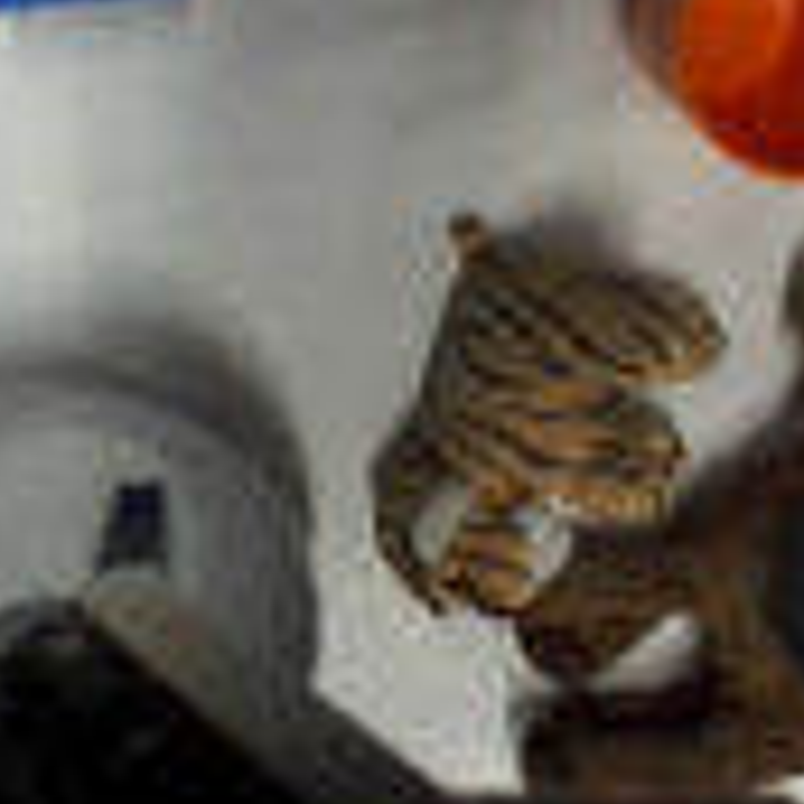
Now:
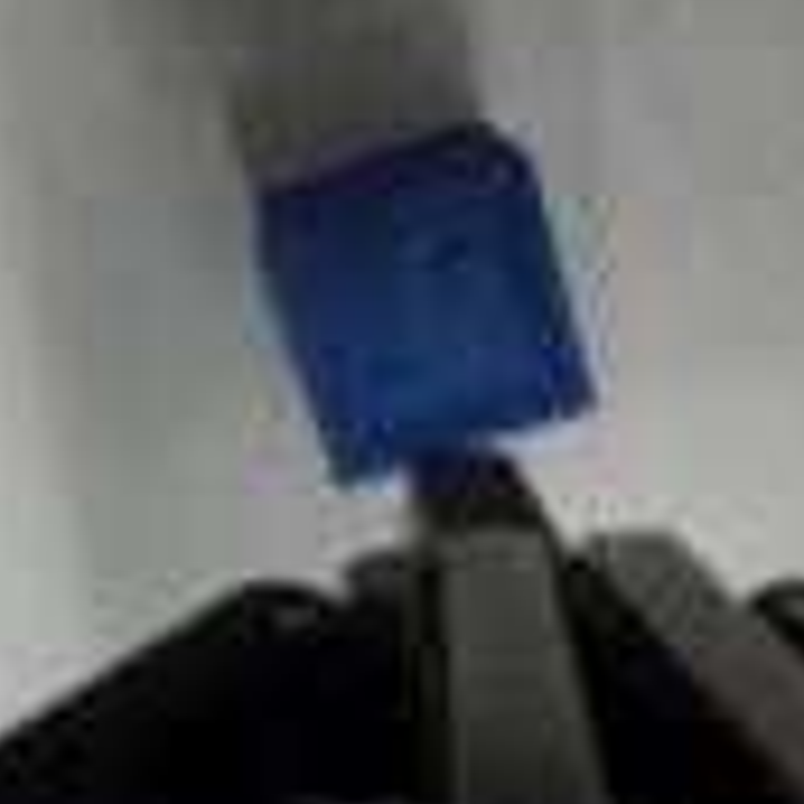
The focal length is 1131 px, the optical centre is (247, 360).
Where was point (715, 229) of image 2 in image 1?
out of view
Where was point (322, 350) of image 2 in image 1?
out of view
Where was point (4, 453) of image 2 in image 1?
out of view
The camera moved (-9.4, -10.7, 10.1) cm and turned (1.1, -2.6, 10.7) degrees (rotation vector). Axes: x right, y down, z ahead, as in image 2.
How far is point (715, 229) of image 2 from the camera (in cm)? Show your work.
Match in image 1: out of view, so can't triangulate
Depth by eye ~ 27.0 cm
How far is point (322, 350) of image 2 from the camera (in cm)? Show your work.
Match in image 1: out of view, so can't triangulate
Depth by eye ~ 22.5 cm
